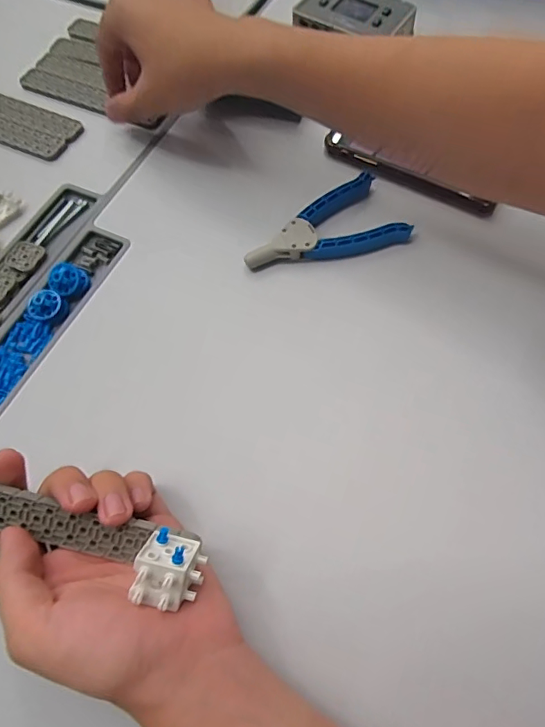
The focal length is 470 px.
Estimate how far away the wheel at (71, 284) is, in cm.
35.8
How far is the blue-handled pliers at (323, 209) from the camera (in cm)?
37.6
